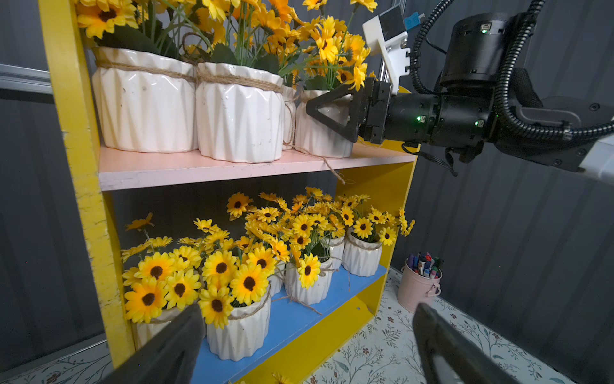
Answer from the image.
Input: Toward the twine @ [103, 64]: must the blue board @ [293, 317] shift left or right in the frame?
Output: Left.
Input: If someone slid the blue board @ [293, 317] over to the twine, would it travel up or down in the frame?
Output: Up.
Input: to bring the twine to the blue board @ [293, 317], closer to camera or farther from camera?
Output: Farther.
